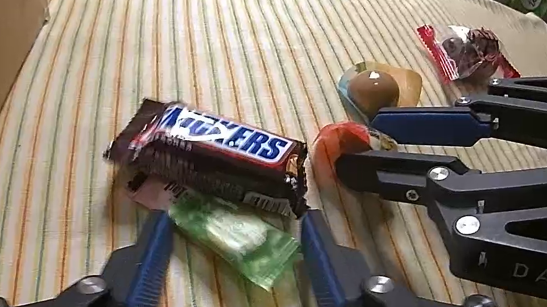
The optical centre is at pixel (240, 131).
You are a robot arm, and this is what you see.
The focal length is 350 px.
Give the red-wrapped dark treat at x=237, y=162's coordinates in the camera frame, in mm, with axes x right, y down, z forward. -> (1, 12, 123)
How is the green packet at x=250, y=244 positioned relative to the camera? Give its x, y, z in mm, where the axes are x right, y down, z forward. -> (5, 40, 116)
